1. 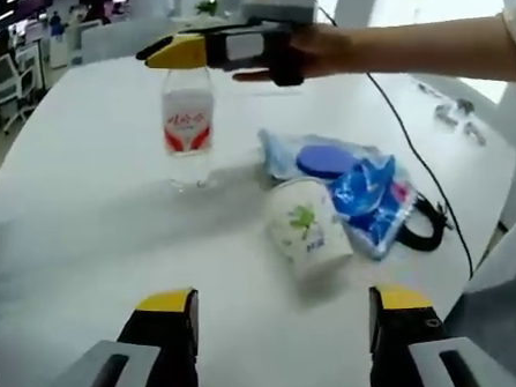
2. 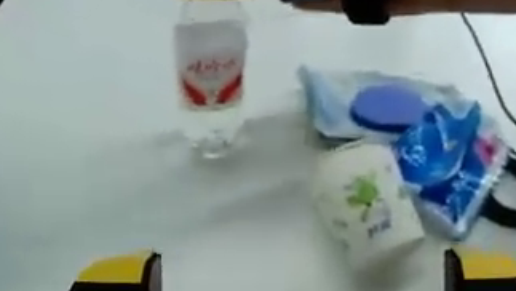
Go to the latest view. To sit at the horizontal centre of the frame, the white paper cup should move left.
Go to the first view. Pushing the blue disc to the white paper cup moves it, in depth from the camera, closer
